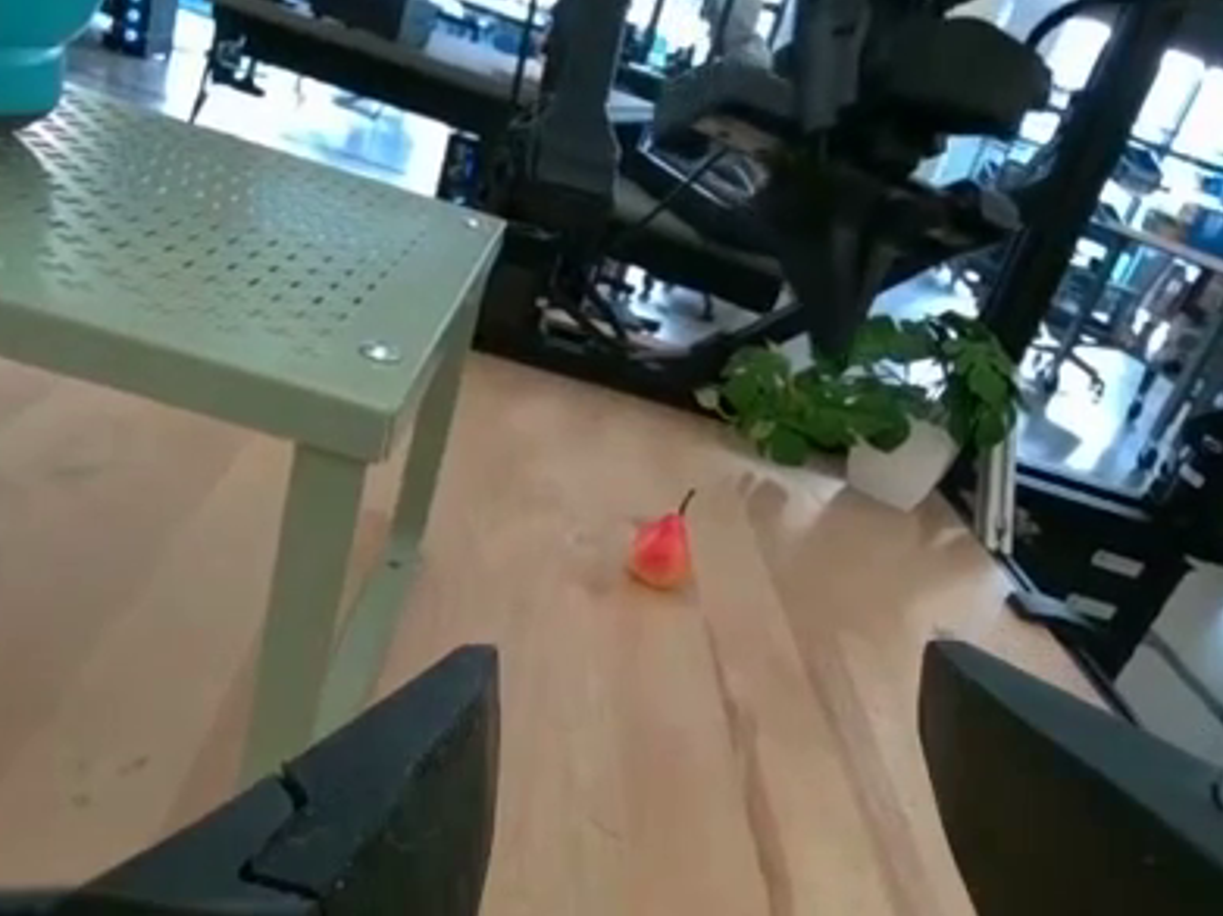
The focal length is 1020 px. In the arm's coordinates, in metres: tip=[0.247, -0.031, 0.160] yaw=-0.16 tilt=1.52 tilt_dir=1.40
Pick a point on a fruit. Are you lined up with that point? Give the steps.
Fruit: pixel (664, 548)
Spot straight below the gripper: below the picture
Offset right in the picture: about 0.059 m
Offset up in the picture: about 0.357 m
Picture right, in the arm's axes = (cos(yaw), sin(yaw)) = (cos(-0.16), sin(-0.16)) = (0.987, -0.159)
Picture up, in the arm's axes = (-sin(yaw), cos(yaw)) = (0.159, 0.987)
Move = offset right * picture right + offset up * picture up = 0.059 * (0.987, -0.159) + 0.357 * (0.159, 0.987) = (0.115, 0.343) m
New position = tip + move = (0.247, -0.031) + (0.115, 0.343) = (0.362, 0.312) m
Length of the move = sqrt(0.115^2 + 0.343^2) = 0.362 m
Lined up (within 0.02 m)? 0.362 >= 0.02, so no
